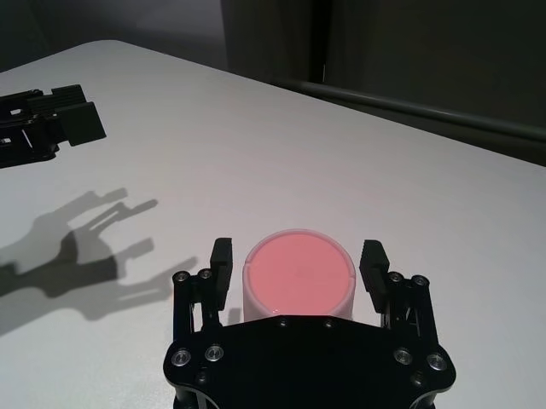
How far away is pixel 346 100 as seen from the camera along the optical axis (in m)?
0.712

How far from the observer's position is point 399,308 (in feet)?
0.459

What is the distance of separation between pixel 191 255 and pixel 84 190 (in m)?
0.143

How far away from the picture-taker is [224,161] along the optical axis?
35.3 cm

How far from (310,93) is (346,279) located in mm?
648

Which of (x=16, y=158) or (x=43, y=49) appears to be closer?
(x=16, y=158)

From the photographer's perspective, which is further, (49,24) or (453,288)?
(49,24)

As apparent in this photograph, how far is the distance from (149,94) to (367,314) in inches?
15.87

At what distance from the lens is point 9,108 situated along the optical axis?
0.719 ft

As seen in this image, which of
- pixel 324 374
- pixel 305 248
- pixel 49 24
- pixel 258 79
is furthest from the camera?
pixel 49 24

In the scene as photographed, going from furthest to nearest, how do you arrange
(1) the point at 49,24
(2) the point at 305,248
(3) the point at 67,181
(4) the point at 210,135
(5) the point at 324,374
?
(1) the point at 49,24, (4) the point at 210,135, (3) the point at 67,181, (2) the point at 305,248, (5) the point at 324,374

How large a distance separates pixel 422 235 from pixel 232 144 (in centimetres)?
21.6

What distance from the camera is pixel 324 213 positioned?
11.70 inches

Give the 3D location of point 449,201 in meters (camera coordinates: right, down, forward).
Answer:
(0.158, -0.006, 0.304)

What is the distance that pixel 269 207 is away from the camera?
304 mm

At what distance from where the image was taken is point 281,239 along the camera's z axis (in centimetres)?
17.4

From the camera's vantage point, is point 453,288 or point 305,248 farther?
point 453,288

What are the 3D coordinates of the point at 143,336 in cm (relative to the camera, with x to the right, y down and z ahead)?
(-8.7, 8.5, 22.3)

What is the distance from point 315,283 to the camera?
15.3cm

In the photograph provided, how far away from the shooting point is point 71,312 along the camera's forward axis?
235 mm

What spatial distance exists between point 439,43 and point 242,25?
1.443ft

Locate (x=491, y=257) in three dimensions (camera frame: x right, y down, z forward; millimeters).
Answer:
(169, 39, 260)

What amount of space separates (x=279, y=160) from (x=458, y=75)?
619 mm
